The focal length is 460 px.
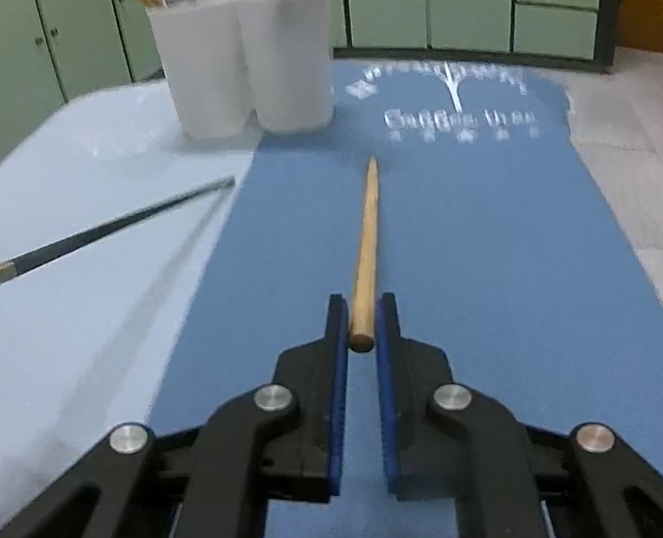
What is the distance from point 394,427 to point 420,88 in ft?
1.317

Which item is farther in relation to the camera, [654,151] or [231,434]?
[654,151]

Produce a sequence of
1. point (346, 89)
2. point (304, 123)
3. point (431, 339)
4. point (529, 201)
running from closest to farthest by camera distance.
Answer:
1. point (431, 339)
2. point (529, 201)
3. point (304, 123)
4. point (346, 89)

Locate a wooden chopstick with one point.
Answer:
(365,250)

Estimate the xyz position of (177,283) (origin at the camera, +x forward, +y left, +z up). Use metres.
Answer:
(0.257, 0.089, -0.010)

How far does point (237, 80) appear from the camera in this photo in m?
0.360

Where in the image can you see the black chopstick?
(105, 229)

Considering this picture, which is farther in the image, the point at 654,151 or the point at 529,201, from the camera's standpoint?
the point at 654,151

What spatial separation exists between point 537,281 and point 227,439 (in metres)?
0.200

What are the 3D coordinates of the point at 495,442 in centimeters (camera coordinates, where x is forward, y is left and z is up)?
(6.8, -2.6, -2.9)

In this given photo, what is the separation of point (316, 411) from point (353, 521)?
3.96 inches

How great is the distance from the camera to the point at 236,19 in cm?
31.6

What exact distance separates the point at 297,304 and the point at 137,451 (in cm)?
17.0

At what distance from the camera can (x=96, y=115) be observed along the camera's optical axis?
468 millimetres

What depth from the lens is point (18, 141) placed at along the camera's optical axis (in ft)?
4.412

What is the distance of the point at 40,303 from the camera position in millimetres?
253

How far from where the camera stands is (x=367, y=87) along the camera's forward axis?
42.9 centimetres

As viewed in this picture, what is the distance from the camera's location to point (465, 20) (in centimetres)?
168.2

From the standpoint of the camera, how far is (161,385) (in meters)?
0.206
